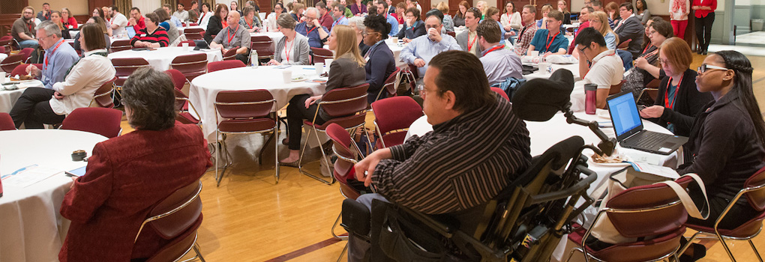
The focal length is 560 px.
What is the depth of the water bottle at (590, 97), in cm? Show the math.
Endpoints: (591, 83), (589, 114)
True span ≈ 21.4 cm
Span in pixels = sqrt((591 - 589)^2 + (114 - 83)^2) = 31 px
Depth = focal length * true span / span in pixels = 560 * 21.4 / 31 = 386.6 cm
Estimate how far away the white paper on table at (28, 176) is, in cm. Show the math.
Endpoints: (4, 185), (53, 167)
True span ≈ 25.6 cm
Span in pixels = sqrt((53 - 4)^2 + (185 - 167)^2) = 52 px
Depth = focal length * true span / span in pixels = 560 * 25.6 / 52 = 275.7 cm
